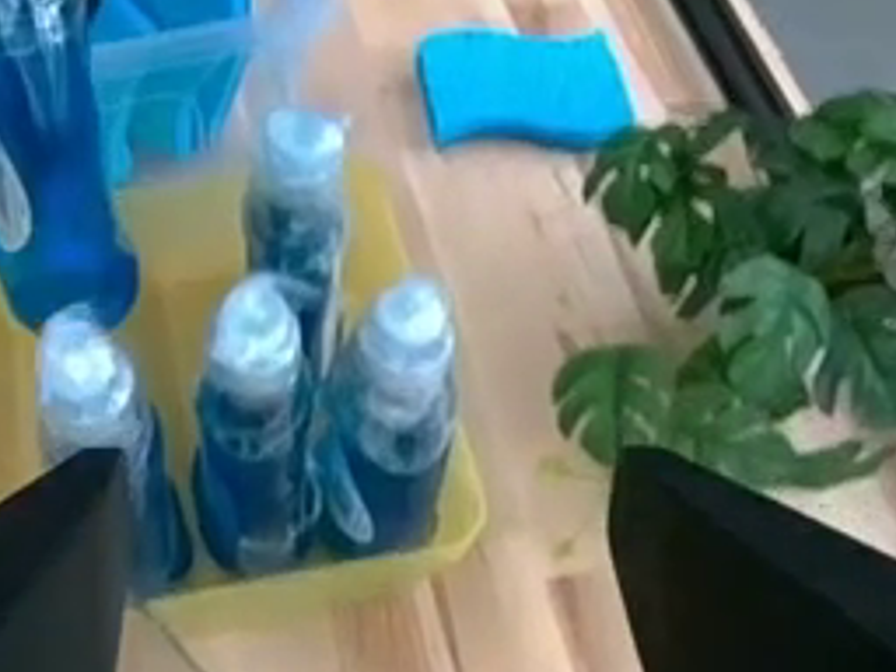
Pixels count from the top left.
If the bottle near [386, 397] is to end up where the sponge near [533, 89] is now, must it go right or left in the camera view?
Right.
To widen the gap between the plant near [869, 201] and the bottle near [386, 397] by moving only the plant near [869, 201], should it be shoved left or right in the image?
Right.
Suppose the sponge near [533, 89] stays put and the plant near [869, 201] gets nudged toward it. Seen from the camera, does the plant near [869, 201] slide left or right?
Left.
